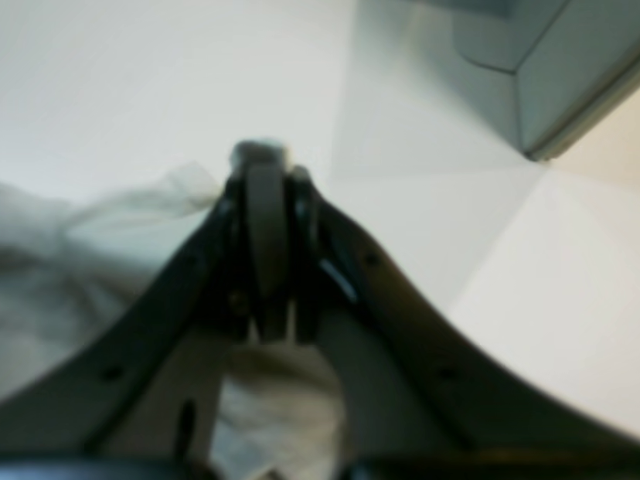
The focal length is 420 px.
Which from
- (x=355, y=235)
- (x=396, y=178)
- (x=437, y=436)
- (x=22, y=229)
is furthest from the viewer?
(x=396, y=178)

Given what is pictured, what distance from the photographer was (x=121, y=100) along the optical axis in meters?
0.304

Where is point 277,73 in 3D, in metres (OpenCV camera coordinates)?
(-0.036, -0.141, 0.353)

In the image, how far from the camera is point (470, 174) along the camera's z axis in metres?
0.345

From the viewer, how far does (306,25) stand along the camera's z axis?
391mm

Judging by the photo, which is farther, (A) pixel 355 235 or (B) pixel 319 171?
(B) pixel 319 171

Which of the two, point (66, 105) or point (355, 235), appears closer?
point (355, 235)

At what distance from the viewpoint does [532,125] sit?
360 millimetres

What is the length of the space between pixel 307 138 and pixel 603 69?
0.202 m

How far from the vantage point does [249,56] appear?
35.5 centimetres

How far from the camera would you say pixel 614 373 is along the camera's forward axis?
29.1 cm

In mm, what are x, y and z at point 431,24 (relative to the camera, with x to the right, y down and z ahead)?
(112, -219, 434)

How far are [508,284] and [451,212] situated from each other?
0.207 feet

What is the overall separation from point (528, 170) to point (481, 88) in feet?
0.309

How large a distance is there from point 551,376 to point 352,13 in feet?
1.165

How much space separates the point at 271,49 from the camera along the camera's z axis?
36.5 cm

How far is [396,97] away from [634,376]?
264 mm

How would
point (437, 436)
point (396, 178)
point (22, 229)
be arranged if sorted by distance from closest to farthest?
point (437, 436), point (22, 229), point (396, 178)

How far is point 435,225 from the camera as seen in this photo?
1.032 feet

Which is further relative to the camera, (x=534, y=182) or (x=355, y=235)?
(x=534, y=182)

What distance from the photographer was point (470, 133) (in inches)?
14.49

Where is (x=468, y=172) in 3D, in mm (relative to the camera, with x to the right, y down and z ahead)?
(116, -54, 346)

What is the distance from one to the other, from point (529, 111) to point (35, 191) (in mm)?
385
